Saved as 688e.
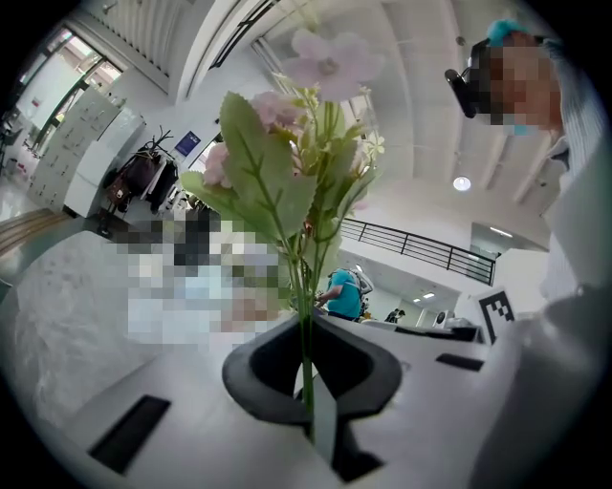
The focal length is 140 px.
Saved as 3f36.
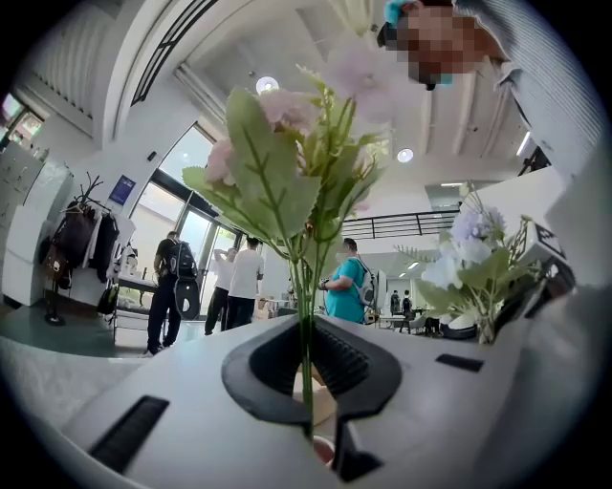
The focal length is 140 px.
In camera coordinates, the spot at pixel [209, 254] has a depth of 3.22 meters.
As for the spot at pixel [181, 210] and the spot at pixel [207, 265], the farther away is the spot at pixel [207, 265].
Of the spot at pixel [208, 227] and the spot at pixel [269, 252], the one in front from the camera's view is the spot at pixel [208, 227].
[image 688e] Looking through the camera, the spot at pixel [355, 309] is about 1.77 meters away.
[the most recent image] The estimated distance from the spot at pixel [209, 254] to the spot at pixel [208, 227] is 0.68 meters.
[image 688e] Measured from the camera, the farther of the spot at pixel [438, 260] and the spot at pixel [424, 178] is the spot at pixel [424, 178].
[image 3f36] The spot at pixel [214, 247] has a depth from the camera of 3.37 meters.
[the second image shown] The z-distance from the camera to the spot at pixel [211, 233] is 3.31 meters.
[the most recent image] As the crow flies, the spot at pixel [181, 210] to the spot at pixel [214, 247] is 1.23 meters.
